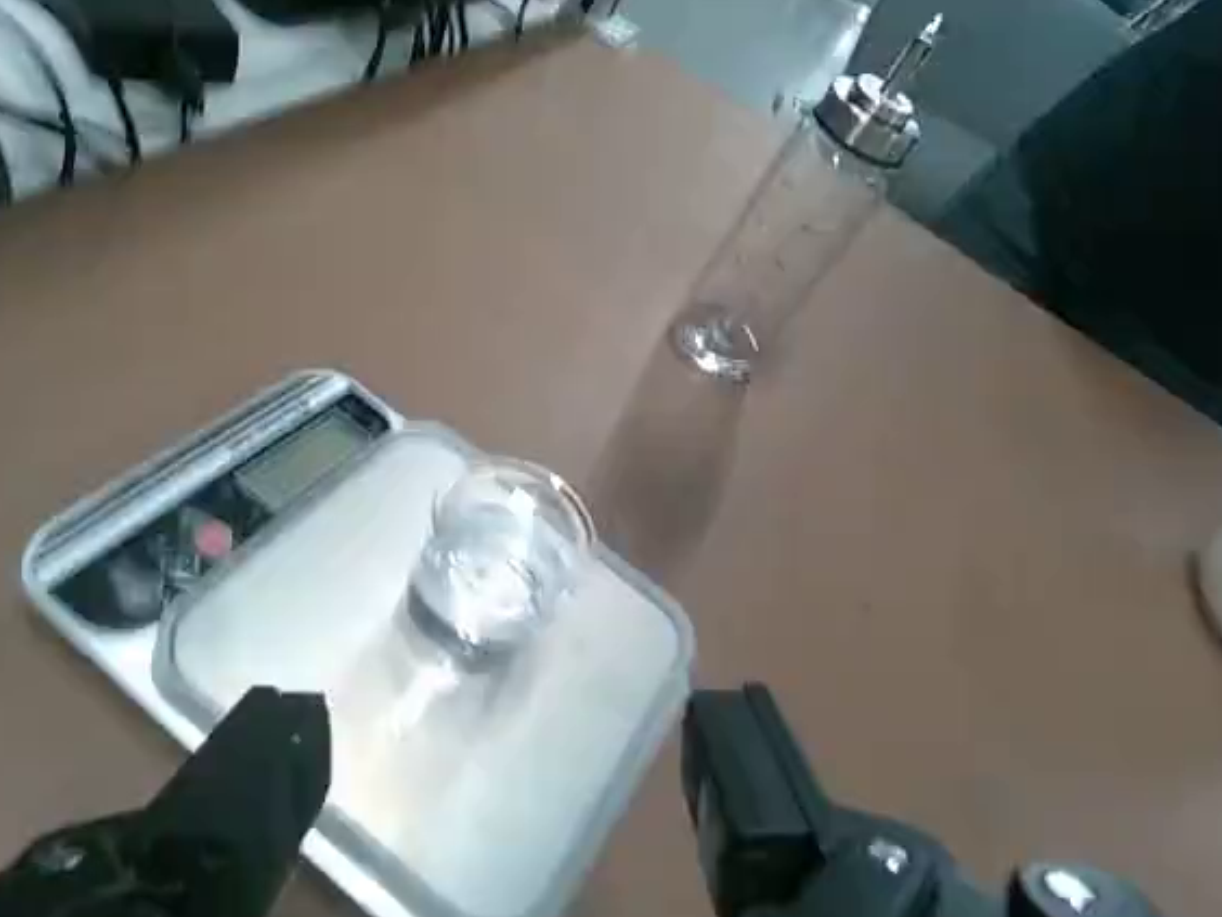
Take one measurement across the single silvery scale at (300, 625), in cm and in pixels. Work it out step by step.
Actual size: about 20.5 cm
Opposite edges: (185, 440), (610, 830)
Size in the image = sqrt((610 - 185)^2 + (830 - 440)^2) = 577 px
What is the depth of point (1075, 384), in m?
0.684
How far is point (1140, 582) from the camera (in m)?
0.533
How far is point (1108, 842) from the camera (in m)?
0.383
